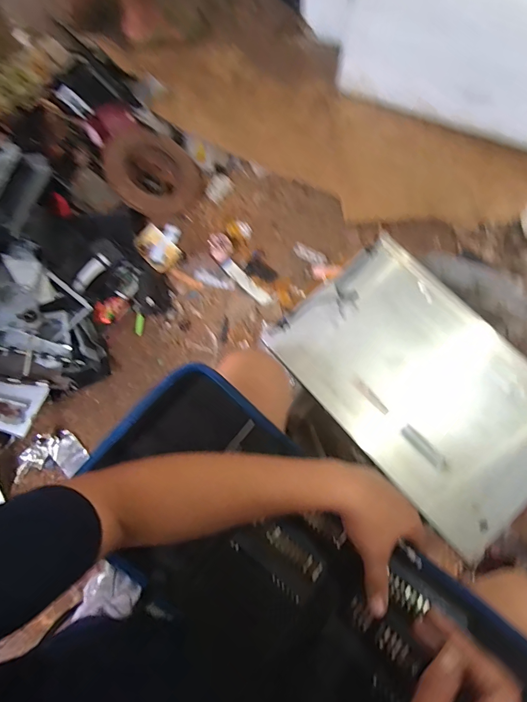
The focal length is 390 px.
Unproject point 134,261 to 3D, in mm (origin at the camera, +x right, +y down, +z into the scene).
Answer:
(-346, -238, 1093)

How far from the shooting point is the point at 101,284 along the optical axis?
1.02m

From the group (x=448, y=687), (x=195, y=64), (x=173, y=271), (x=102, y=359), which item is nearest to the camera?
(x=448, y=687)

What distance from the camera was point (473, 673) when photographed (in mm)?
260

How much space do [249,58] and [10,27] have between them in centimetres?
78.0

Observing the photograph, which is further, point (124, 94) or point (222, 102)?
point (222, 102)

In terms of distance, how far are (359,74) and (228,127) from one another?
0.43m

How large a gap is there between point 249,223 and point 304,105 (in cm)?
48.6

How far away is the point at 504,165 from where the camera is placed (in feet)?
3.93

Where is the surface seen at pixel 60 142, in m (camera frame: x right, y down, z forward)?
(-0.555, -0.567, 1.134)

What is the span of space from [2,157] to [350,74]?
3.245 ft

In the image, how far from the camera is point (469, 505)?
20.30 inches

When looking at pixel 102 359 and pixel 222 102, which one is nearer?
pixel 102 359

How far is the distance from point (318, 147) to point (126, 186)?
25.02 inches

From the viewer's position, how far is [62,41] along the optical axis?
1258 millimetres

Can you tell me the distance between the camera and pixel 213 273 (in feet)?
3.63

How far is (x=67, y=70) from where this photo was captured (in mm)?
1131

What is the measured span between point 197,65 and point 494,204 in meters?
0.99

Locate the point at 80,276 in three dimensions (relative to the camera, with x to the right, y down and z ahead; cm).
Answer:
(-44.9, -17.9, 99.8)

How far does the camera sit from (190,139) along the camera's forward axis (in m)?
1.22

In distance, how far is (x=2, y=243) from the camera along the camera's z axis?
2.958ft

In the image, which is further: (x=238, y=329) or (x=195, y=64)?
(x=195, y=64)

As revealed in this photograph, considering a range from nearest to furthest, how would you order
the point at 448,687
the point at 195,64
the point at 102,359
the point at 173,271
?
1. the point at 448,687
2. the point at 102,359
3. the point at 173,271
4. the point at 195,64
